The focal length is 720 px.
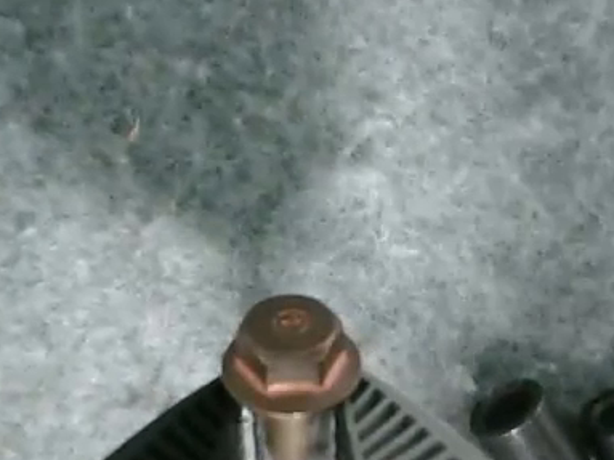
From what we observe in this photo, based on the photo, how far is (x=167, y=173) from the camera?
0.474 feet

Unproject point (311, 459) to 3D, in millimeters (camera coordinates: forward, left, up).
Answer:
(114, -1, -37)

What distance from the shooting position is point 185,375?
5.94 inches

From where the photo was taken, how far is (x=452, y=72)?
15.0 centimetres

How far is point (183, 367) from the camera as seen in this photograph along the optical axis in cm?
15.1

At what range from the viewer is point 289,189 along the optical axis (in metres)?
0.149

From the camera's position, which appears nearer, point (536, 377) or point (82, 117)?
point (82, 117)

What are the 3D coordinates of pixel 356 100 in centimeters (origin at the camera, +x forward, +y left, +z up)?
(14.8, -1.0, 2.6)

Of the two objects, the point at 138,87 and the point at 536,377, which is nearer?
the point at 138,87

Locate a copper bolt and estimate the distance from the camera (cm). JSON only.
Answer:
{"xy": [292, 356], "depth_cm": 10.5}

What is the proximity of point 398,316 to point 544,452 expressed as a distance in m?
0.042

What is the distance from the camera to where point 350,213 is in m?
0.151

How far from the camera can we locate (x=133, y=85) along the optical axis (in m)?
0.142

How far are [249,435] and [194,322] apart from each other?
43 mm

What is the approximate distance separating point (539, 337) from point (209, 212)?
0.258 ft

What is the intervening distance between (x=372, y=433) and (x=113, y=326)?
0.067 metres

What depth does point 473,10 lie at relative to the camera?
149 mm
